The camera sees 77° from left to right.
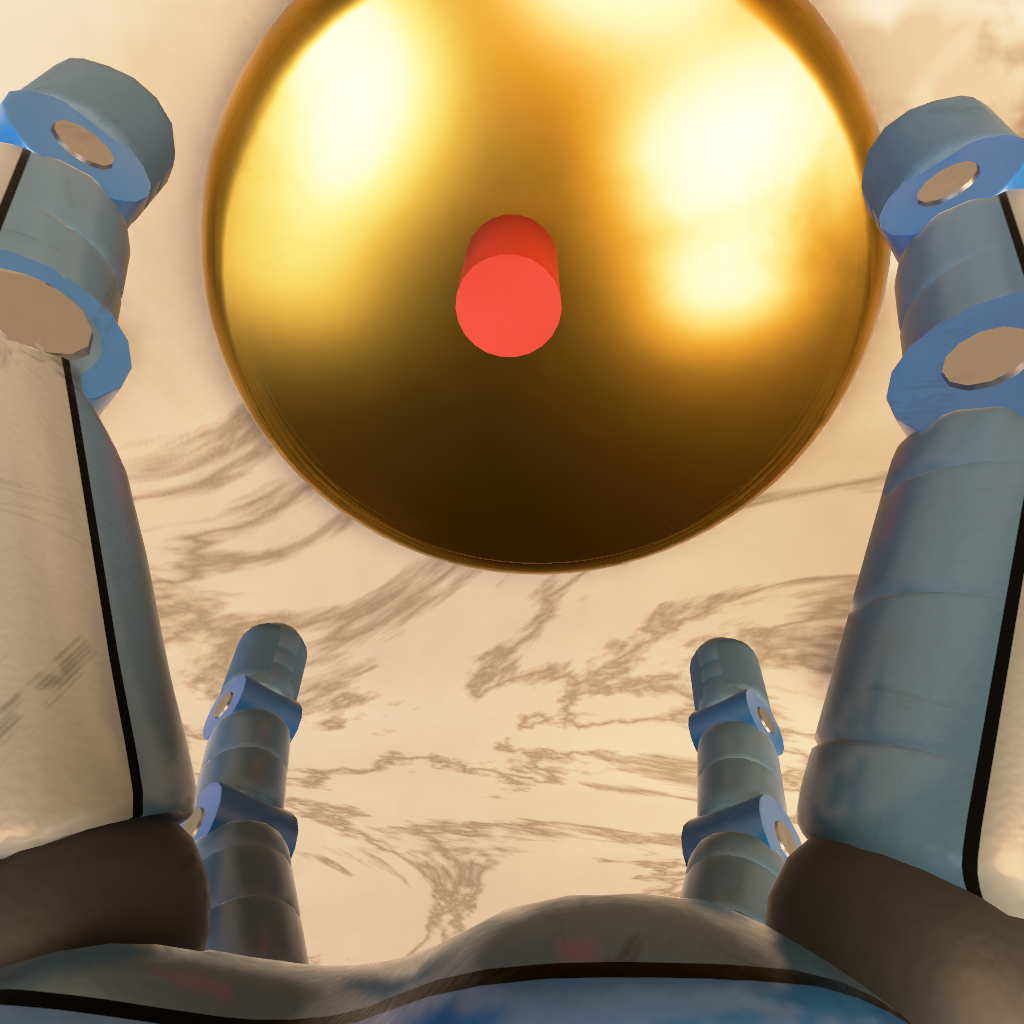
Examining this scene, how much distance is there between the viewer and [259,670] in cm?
15.9

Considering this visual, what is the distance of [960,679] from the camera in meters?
0.045

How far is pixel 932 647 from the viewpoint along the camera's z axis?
4.8 cm

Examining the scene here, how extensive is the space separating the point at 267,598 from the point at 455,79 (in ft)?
0.945

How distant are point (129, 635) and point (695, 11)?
214mm

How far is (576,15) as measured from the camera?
18.2 centimetres

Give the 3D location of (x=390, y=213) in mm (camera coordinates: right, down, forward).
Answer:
(-41, -100, 216)

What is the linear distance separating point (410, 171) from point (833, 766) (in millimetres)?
213

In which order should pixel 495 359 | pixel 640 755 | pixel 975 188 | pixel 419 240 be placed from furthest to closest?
pixel 640 755 → pixel 495 359 → pixel 419 240 → pixel 975 188

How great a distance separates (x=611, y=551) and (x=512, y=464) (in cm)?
7.0

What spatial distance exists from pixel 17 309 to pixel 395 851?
0.636m

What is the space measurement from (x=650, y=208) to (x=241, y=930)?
21.8 centimetres

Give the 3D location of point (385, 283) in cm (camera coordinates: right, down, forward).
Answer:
(-4.5, -8.2, 23.2)

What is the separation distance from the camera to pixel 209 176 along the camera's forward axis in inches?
8.60

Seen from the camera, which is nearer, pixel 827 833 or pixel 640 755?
pixel 827 833

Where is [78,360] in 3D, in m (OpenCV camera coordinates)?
(-0.040, -0.014, 0.060)

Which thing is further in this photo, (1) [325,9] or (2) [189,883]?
(1) [325,9]

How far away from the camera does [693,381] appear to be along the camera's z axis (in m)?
0.254

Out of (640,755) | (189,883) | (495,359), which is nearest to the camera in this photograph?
(189,883)

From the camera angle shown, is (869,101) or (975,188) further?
(869,101)

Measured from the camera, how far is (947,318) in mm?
66

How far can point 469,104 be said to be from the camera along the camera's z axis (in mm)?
196

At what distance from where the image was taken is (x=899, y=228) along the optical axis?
0.081m
